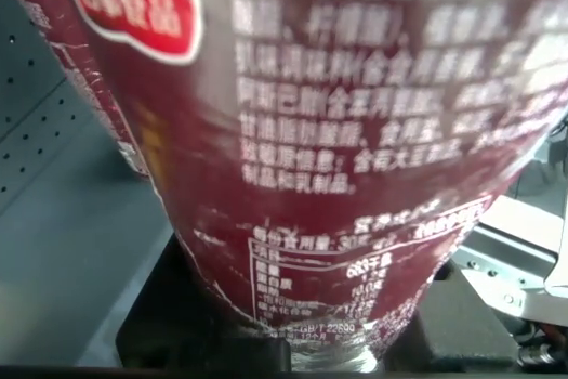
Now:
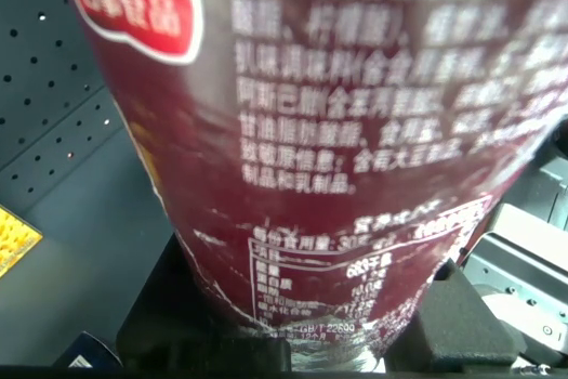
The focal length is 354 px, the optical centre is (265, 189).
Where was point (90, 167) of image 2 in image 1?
[27, 198]
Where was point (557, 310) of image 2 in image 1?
[517, 277]
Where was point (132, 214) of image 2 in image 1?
[78, 242]
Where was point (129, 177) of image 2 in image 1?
[71, 203]
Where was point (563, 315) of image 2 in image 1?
[522, 282]
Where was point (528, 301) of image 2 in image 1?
[489, 272]
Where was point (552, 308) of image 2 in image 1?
[512, 276]
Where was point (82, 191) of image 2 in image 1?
[21, 225]
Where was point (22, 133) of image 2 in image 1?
out of view
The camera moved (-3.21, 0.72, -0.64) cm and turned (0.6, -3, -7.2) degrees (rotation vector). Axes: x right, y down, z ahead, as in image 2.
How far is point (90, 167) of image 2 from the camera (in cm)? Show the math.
In image 1: (27, 198)
Lens distortion: small
With the camera's turn undone = (27, 198) rotated by (-0.6, 3, 7.2) degrees = (53, 174)
Shift in x = 53 - 90 = -37 px
Pixels from centre = 53 - 265 = -212 px
Depth = (focal length * move right - pixels from centre * move ahead) / shift = (354 * (-3.21) - (-212) * (-0.64)) / (-37) = (-1136.34 - 135.68) / (-37) = -1272.02 / (-37) = 34.4 cm
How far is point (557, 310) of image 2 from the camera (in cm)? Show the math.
In image 1: (517, 277)
Lens distortion: small
With the camera's turn undone = (517, 277) rotated by (-0.6, 3, 7.2) degrees = (533, 318)
Shift in x = 533 - 557 = -24 px
Pixels from centre = 533 - 265 = 268 px
Depth = (focal length * move right - pixels from centre * move ahead) / shift = (354 * (-3.21) - 268 * (-0.64)) / (-24) = (-1136.34 - (-171.52)) / (-24) = -964.82 / (-24) = 40.2 cm
